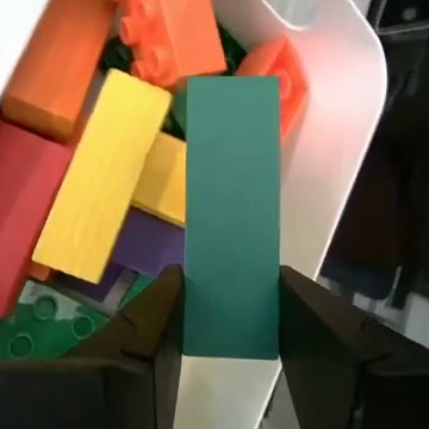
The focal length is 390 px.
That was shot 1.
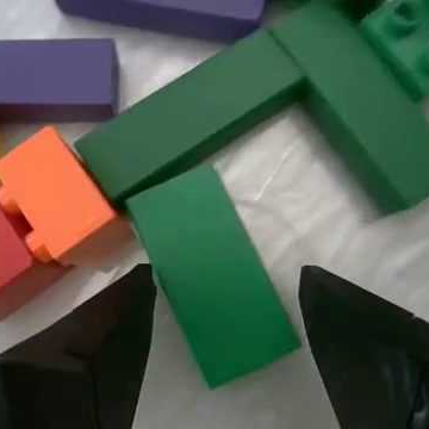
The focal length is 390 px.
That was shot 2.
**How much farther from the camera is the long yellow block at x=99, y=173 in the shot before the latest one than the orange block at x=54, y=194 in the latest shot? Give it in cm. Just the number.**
3.0

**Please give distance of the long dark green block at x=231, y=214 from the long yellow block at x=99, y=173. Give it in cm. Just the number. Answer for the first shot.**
5.6

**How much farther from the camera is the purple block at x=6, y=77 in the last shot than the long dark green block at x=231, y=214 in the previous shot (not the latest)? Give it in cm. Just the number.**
3.1

